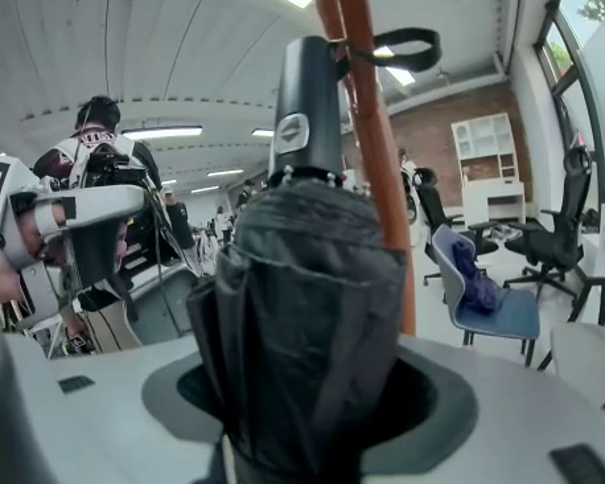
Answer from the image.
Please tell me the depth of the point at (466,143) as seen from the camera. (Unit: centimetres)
About 282 cm.
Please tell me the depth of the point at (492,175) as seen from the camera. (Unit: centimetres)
About 275 cm.
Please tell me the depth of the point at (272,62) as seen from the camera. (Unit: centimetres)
About 201 cm.
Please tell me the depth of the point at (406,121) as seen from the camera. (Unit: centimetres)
About 351 cm.
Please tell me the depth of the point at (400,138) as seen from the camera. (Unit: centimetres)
About 374 cm.
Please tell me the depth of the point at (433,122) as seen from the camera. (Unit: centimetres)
About 313 cm.
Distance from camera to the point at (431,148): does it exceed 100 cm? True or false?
True.
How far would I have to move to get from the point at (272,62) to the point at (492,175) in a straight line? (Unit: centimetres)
About 420 cm.
